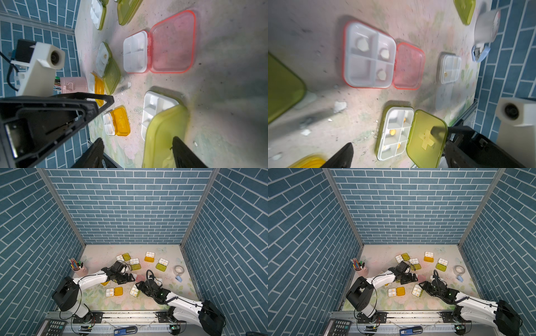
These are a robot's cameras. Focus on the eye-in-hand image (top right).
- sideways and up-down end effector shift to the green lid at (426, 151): 0.050 meters to the right, 0.084 meters down
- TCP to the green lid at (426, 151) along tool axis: 0.044 meters
